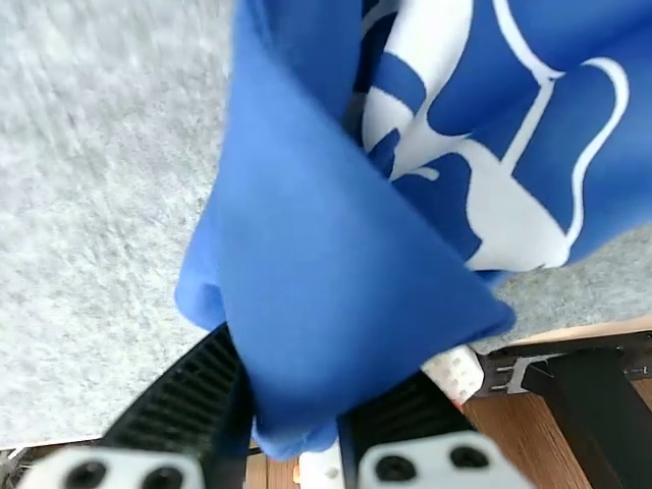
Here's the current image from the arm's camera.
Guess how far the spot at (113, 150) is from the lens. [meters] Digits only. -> 0.155
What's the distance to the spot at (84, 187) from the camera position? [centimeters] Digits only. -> 16.2
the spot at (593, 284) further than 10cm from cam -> yes
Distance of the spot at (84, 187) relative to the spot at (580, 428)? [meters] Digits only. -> 0.248
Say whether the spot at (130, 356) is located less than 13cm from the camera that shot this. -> no
